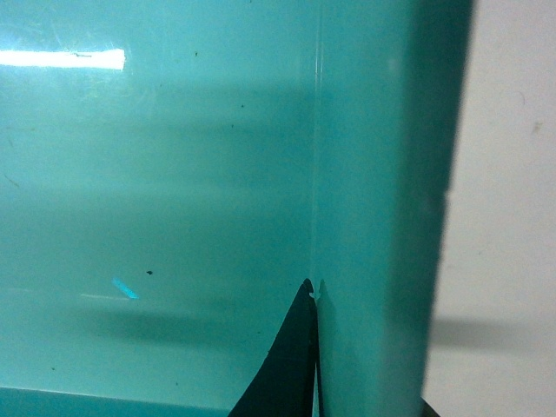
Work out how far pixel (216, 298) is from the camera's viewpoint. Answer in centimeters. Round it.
15 centimeters.

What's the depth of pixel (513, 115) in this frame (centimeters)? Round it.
13 centimeters.

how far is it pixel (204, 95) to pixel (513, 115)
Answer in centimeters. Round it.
11 centimeters.

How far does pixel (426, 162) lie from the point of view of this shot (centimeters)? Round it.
10 centimeters.

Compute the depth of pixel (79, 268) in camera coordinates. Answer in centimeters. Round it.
15 centimeters.

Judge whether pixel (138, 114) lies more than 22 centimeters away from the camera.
No.

